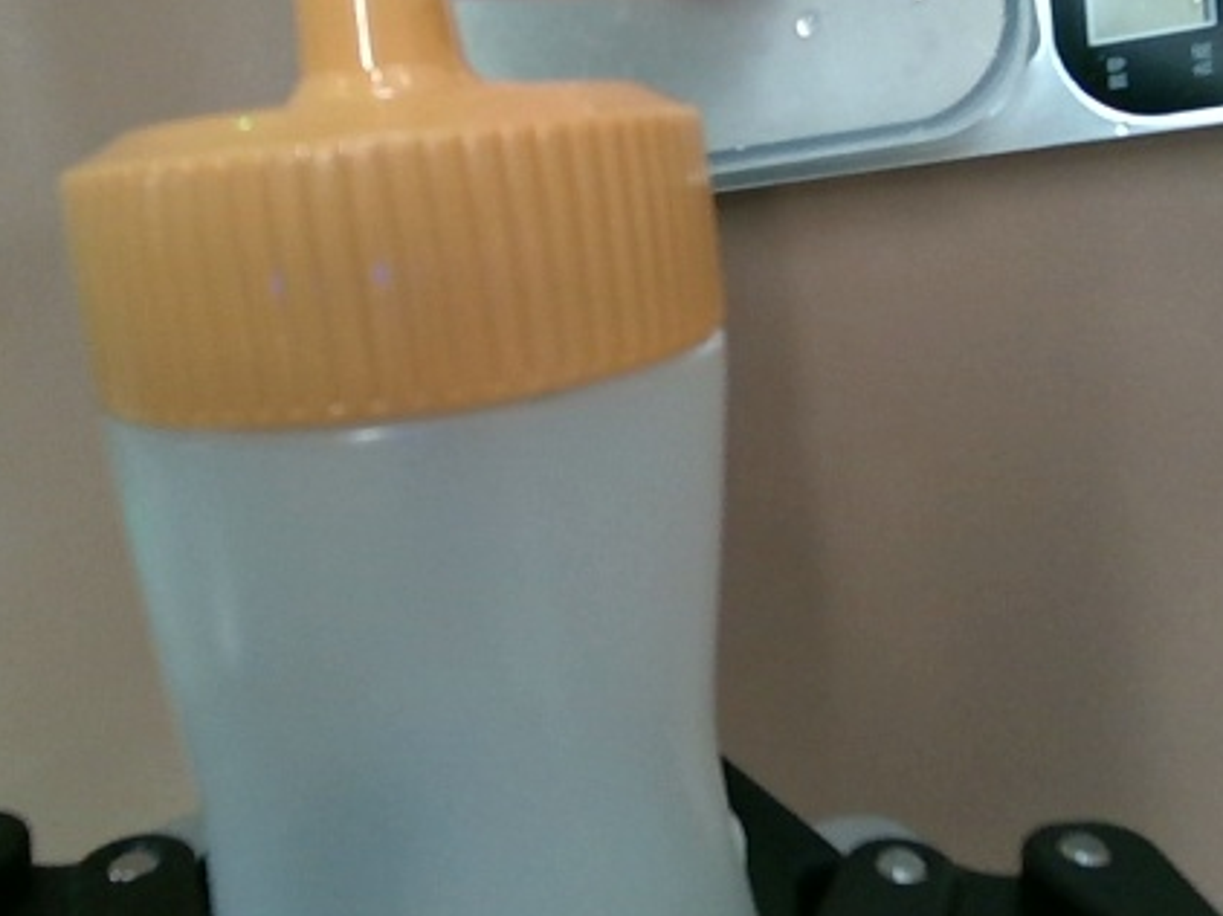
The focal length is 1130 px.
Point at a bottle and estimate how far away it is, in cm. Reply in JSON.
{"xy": [407, 308], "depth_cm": 7.4}
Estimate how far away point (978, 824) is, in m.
0.263
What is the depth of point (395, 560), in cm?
7.8
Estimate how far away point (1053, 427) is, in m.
0.241
